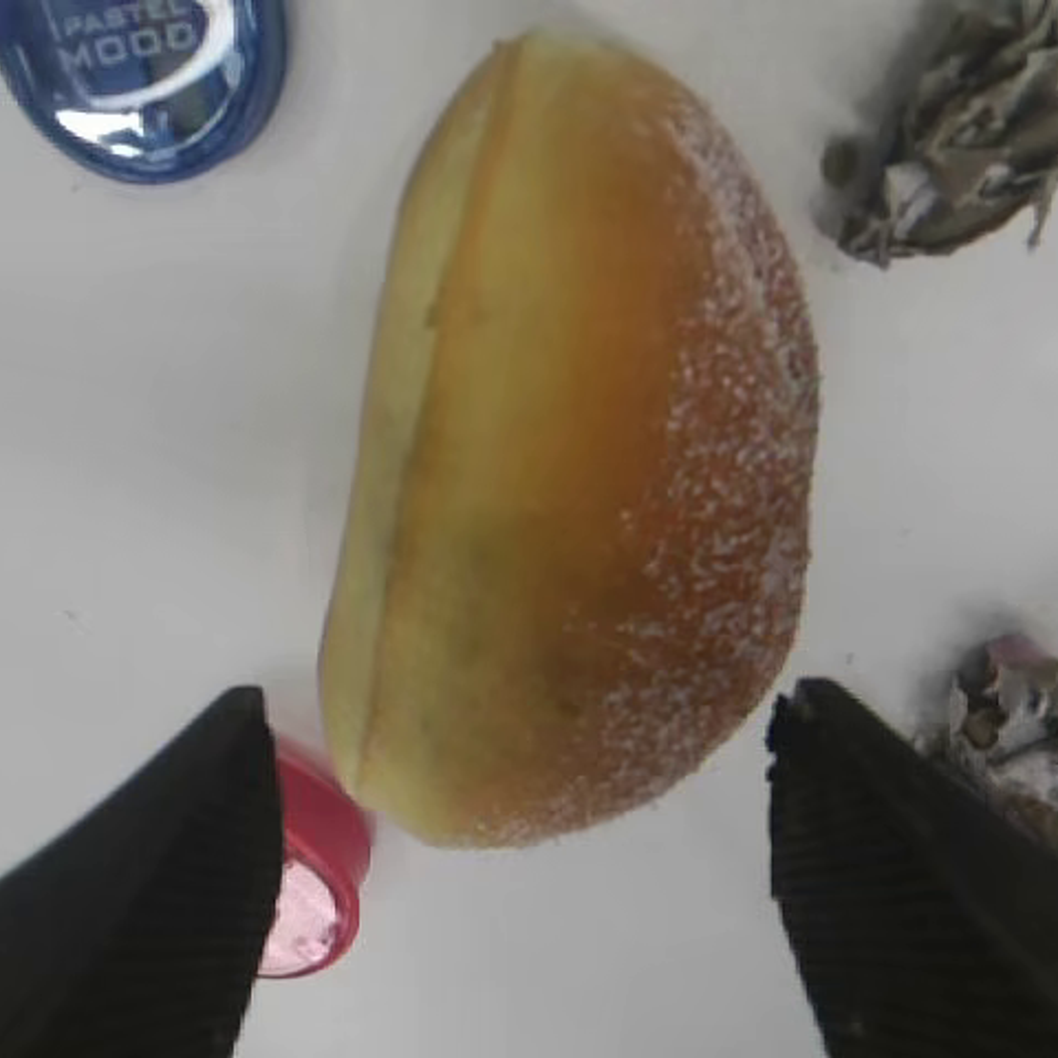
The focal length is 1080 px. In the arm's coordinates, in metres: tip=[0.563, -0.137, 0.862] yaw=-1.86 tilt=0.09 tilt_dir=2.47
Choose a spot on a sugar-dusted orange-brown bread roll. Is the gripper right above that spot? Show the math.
Sugar-dusted orange-brown bread roll: at (567, 600)
Going straight down, the gripper lands at: (521, 658)
Offset right in the image ≈ 0.005 m
Offset up in the image ≈ 0.009 m
Image right, in the arm's axes = (cos(yaw), sin(yaw)) = (cos(-1.86), sin(-1.86)) = (-0.285, -0.958)
Image up, in the arm's axes = (-sin(yaw), cos(yaw)) = (0.958, -0.285)
Move = offset right * image right + offset up * image up = 0.005 * (-0.285, -0.958) + 0.009 * (0.958, -0.285) = (0.007, -0.007) m
Goal = tip + move = (0.563, -0.137) + (0.007, -0.007) = (0.570, -0.144) m
Length of the move = sqrt(0.007^2 + (-0.007)^2) = 0.010 m
Lined up (within 0.02 m)? 0.010 < 0.02, so yes
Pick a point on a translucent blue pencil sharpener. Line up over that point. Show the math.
Translucent blue pencil sharpener: at (153, 89)
Going straight down, the gripper lands at: (521, 658)
Offset right in the image ≈ -0.049 m
Offset up in the image ≈ 0.057 m
Image right, in the arm's axes = (cos(yaw), sin(yaw)) = (cos(-1.86), sin(-1.86)) = (-0.285, -0.958)
Image up, in the arm's axes = (-sin(yaw), cos(yaw)) = (0.958, -0.285)
Move = offset right * image right + offset up * image up = -0.049 * (-0.285, -0.958) + 0.057 * (0.958, -0.285) = (0.069, 0.031) m
Goal = tip + move = (0.563, -0.137) + (0.069, 0.031) = (0.632, -0.106) m
Length of the move = sqrt(0.069^2 + 0.031^2) = 0.076 m
Lined up already (within 0.02 m)? 0.076 >= 0.02, so no
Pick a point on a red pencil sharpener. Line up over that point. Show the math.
Red pencil sharpener: at (322, 825)
Going straight down, the gripper lands at: (521, 658)
Offset right in the image ≈ -0.037 m
Offset up in the image ≈ -0.071 m
Image right, in the arm's axes = (cos(yaw), sin(yaw)) = (cos(-1.86), sin(-1.86)) = (-0.285, -0.958)
Image up, in the arm's axes = (-sin(yaw), cos(yaw)) = (0.958, -0.285)
Move = offset right * image right + offset up * image up = -0.037 * (-0.285, -0.958) + (-0.071) * (0.958, -0.285) = (-0.057, 0.056) m
Goal = tip + move = (0.563, -0.137) + (-0.057, 0.056) = (0.506, -0.081) m
Length of the move = sqrt((-0.057)^2 + 0.056^2) = 0.080 m
Lined up already (within 0.02 m)? 0.080 >= 0.02, so no
